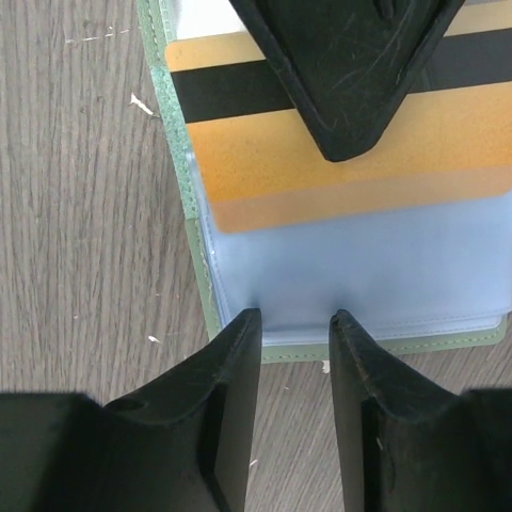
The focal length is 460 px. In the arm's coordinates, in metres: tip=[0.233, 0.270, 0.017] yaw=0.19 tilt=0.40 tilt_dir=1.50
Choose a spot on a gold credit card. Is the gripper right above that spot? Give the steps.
Gold credit card: at (444, 159)
Where the gripper would land: (291, 314)
Gap right in the picture ≈ 0.040 m
Gap up in the picture ≈ 0.053 m
Picture right, in the arm's axes = (cos(yaw), sin(yaw)) = (cos(0.19), sin(0.19)) = (0.982, 0.189)
Picture up, in the arm's axes = (-sin(yaw), cos(yaw)) = (-0.189, 0.982)
Move = gap right * picture right + gap up * picture up = 0.040 * (0.982, 0.189) + 0.053 * (-0.189, 0.982) = (0.029, 0.060) m
New position = tip + move = (0.233, 0.270) + (0.029, 0.060) = (0.262, 0.330) m
Distance to move = sqrt(0.029^2 + 0.060^2) = 0.067 m
Lined up (within 0.02 m)? 0.067 >= 0.02, so no
